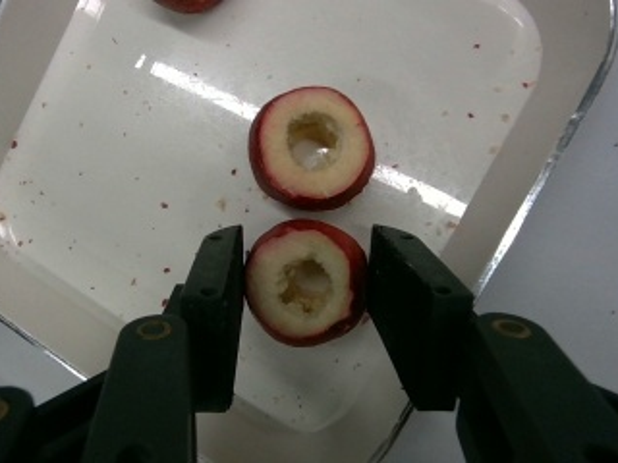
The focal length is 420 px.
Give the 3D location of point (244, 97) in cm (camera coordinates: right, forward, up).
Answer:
(-1.9, 12.0, 3.9)

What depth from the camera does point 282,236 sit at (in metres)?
0.086

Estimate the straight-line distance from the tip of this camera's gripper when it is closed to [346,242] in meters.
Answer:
0.028

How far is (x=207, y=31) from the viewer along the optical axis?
0.122 m

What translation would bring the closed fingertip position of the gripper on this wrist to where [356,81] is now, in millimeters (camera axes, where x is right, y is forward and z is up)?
(14, 4, 47)

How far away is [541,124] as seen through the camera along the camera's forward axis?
0.102 metres

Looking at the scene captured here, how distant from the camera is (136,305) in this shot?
0.402 ft

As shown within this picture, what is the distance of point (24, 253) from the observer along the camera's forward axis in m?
0.128

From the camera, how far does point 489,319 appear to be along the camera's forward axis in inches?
2.67

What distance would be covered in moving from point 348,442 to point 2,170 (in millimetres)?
135

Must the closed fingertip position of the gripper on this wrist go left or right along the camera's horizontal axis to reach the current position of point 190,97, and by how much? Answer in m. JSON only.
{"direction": "left", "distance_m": 0.034}

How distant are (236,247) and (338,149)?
0.034 metres

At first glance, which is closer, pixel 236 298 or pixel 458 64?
pixel 236 298

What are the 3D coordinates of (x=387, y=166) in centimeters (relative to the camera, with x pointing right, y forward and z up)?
(2.1, 11.5, 1.7)

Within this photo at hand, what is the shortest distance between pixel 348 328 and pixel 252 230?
4.4cm

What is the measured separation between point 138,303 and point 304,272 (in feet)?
0.202

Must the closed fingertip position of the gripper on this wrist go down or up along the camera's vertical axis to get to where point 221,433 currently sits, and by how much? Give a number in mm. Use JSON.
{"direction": "down", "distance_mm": 48}

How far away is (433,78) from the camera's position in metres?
0.114

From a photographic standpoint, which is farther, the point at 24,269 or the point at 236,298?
the point at 24,269

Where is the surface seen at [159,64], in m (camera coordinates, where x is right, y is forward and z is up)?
(-0.046, 0.124, 0.051)

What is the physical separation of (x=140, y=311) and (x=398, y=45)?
10.6 centimetres

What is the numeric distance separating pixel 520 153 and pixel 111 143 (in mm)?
113

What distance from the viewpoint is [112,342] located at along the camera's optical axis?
12.1 cm

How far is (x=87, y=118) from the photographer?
12.6 centimetres
